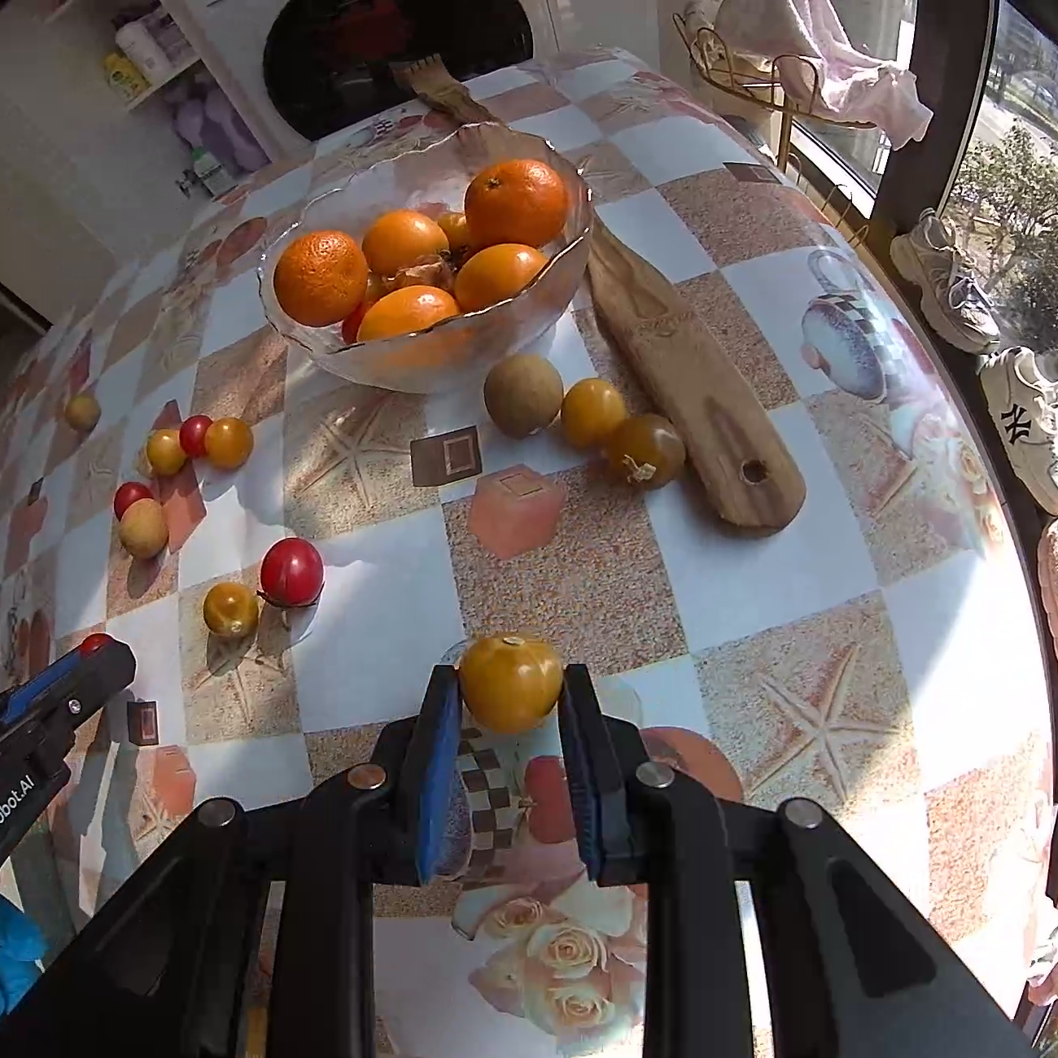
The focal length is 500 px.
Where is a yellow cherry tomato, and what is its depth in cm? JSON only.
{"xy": [510, 681], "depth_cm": 11.0}
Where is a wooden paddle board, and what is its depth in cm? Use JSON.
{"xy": [690, 382], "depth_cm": 14.6}
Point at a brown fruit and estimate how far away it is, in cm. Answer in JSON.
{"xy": [522, 394], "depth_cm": 14.4}
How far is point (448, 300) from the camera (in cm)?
15.2
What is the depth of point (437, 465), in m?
0.169
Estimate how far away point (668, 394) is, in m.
0.147
